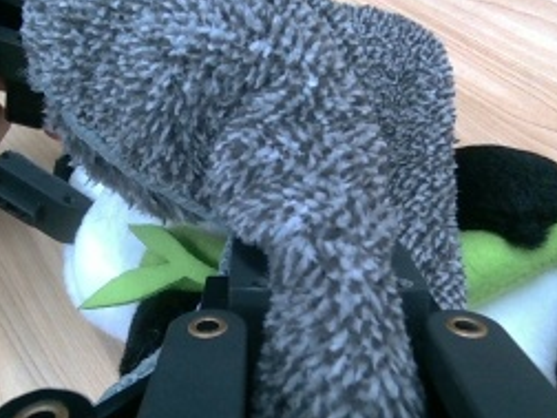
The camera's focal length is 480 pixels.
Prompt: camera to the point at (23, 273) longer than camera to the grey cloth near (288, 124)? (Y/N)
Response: Y

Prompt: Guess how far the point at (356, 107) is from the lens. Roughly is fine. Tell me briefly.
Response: Maybe 0.09 m.

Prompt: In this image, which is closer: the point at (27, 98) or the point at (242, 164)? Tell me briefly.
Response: Should be the point at (242, 164).

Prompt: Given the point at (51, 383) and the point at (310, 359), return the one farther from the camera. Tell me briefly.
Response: The point at (51, 383), by depth.

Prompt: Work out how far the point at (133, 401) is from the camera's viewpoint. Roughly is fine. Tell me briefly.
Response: Roughly 0.07 m from the viewpoint.

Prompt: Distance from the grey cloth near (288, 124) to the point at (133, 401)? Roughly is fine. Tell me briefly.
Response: About 0.05 m apart.

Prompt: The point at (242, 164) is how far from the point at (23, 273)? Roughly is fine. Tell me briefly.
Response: Close to 0.23 m.

